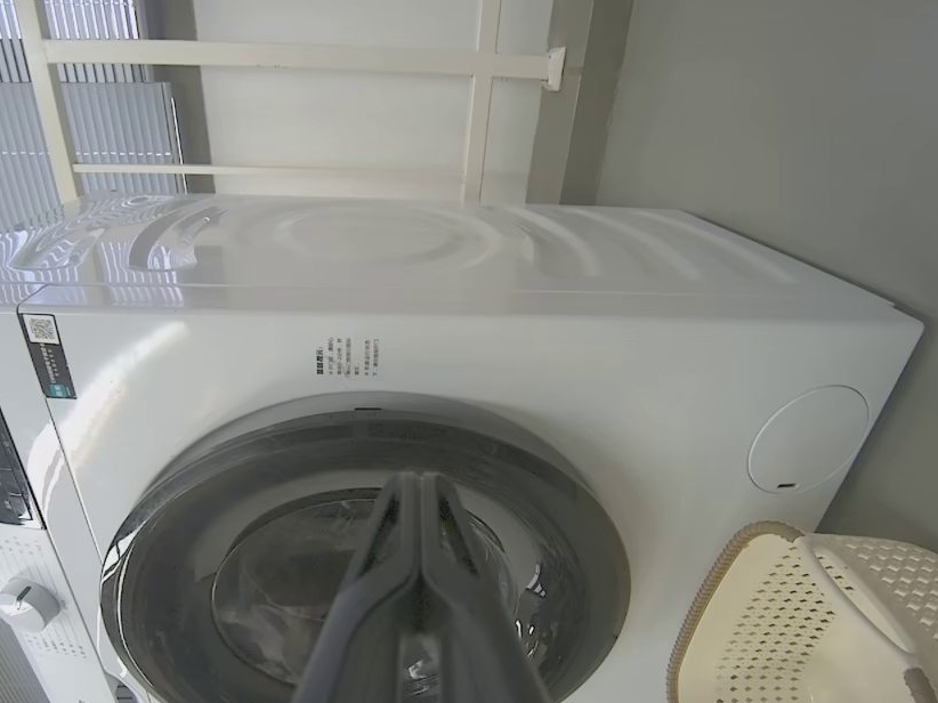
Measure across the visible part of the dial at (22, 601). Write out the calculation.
Actual size ~ 5.4 cm
Edge pixels: (5, 584), (47, 626)
Size in the image = sqrt((47 - 5)**2 + (626 - 584)**2) = 59 px
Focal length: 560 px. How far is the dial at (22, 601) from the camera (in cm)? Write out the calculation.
Depth = focal length * actual size / size in the image = 560 * 5.4 / 59 = 51.3 cm
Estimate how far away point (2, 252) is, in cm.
46.2
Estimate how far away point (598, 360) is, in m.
0.401
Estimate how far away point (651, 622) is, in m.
0.555
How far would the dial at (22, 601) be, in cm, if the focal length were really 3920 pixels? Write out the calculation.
Depth = focal length * actual size / size in the image = 3920 * 5.4 / 59 = 358.8 cm
